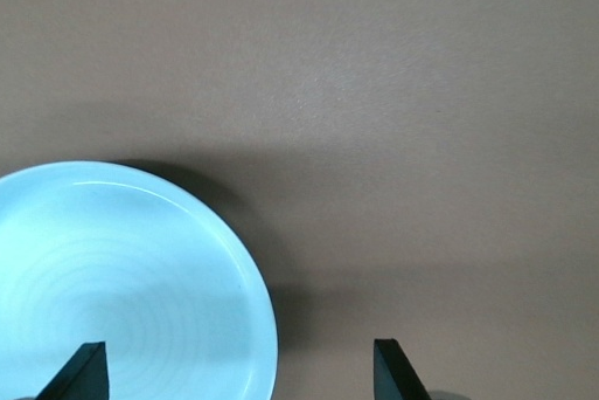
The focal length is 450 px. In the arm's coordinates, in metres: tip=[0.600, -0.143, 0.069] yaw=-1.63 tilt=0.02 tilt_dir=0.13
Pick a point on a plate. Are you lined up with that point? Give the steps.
Plate: at (63, 255)
Going straight down, the gripper lands at: (248, 287)
Offset right in the picture ~ -0.098 m
Offset up in the picture ~ 0.016 m
Picture right, in the arm's axes = (cos(yaw), sin(yaw)) = (cos(-1.63), sin(-1.63)) = (-0.059, -0.998)
Picture up, in the arm's axes = (-sin(yaw), cos(yaw)) = (0.998, -0.059)
Move = offset right * picture right + offset up * picture up = -0.098 * (-0.059, -0.998) + 0.016 * (0.998, -0.059) = (0.022, 0.097) m
New position = tip + move = (0.600, -0.143) + (0.022, 0.097) = (0.622, -0.046) m
Length of the move = sqrt(0.022**2 + 0.097**2) = 0.099 m
Lined up (within 0.02 m)? 0.099 >= 0.02, so no
